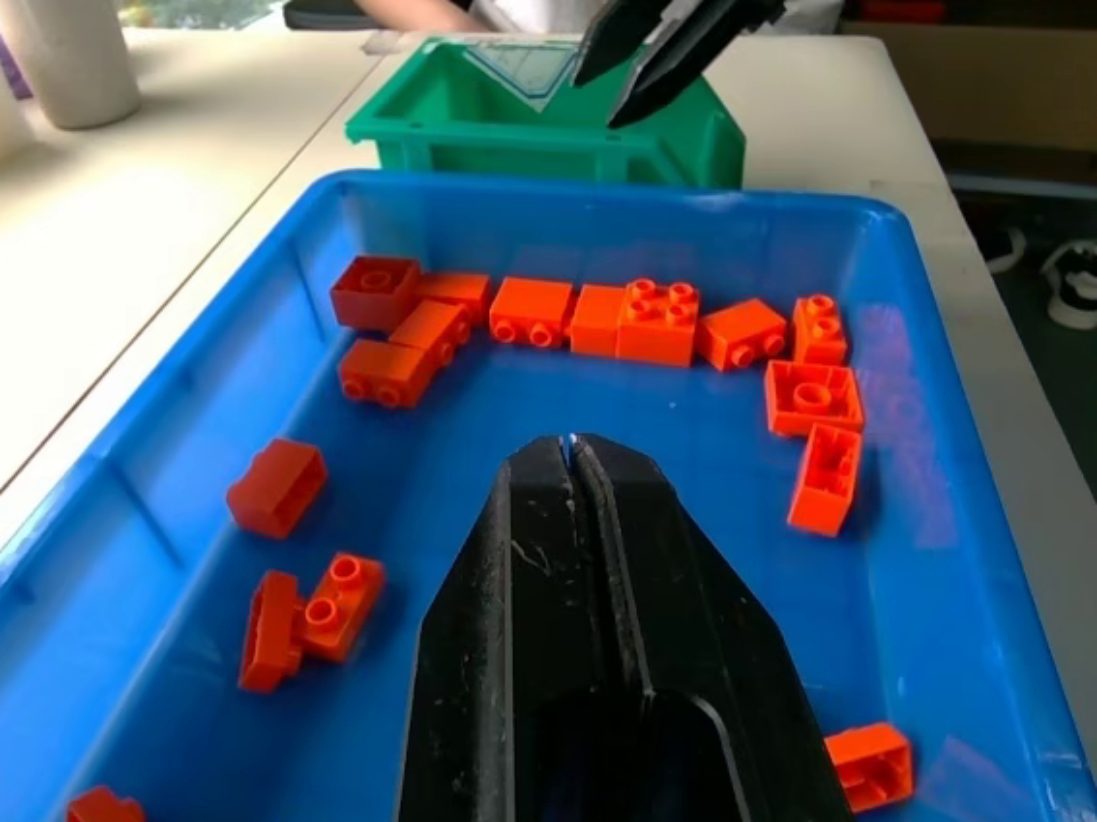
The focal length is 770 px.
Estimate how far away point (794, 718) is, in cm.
5.8
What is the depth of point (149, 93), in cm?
59.5
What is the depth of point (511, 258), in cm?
32.2
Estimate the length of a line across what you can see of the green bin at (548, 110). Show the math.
True size ≈ 17.9 cm
Opposite edges: (368, 101), (735, 120)
Size in the image = √((735 − 368)² + (120 − 101)²) = 367 px
